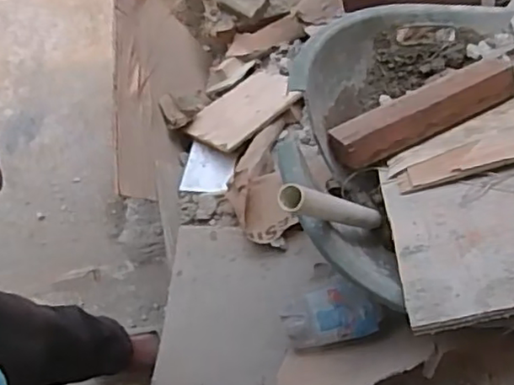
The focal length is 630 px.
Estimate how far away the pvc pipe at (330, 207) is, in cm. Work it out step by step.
Edge pixels: (278, 194), (383, 224)
Actual size ~ 11.3 cm
Apparent size = sqrt((383 - 278)**2 + (224 - 194)**2) = 109 px
Distance = focal length * actual size / apparent size = 630 * 11.3 / 109 = 65.3 cm
